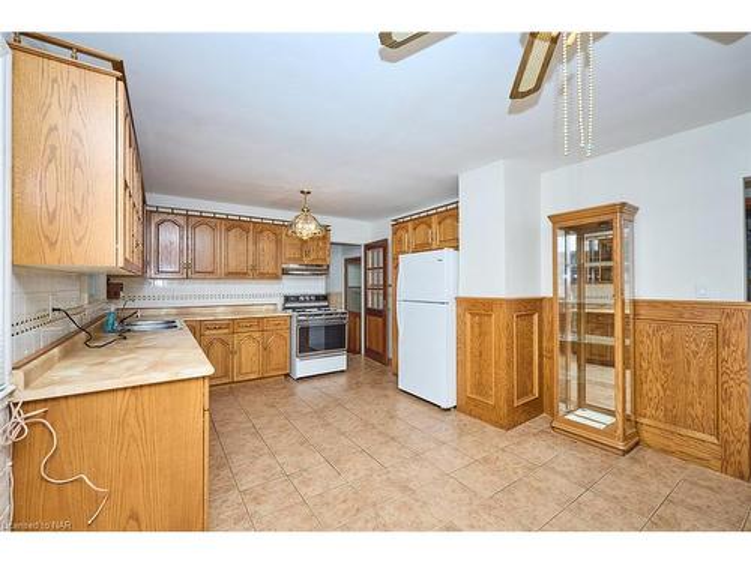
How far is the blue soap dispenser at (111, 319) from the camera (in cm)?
247.9
